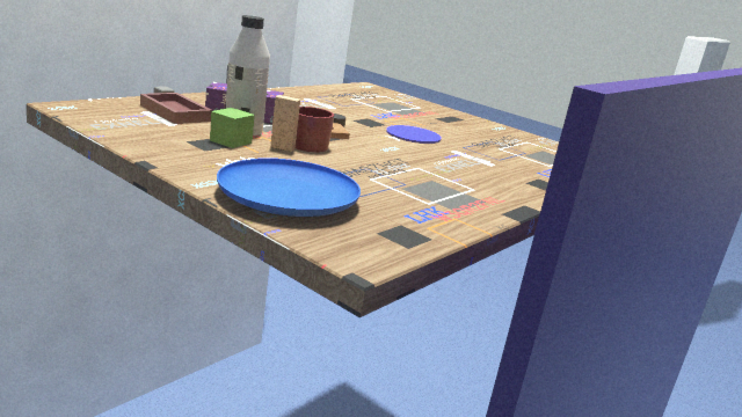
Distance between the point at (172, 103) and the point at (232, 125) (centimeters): 20.3
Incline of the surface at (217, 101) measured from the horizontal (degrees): 90
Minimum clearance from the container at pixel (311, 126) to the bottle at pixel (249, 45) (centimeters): 4.6
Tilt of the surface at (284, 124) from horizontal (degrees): 90
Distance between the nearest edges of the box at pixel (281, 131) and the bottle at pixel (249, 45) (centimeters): 4.7
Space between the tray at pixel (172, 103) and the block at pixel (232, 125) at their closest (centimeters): 6.9
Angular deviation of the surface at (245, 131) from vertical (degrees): 0
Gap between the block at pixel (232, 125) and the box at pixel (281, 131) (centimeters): 2.7
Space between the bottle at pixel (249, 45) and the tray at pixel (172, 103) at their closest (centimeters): 2.6
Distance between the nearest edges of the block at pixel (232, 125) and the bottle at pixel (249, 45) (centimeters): 1.4
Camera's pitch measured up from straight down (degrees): 69
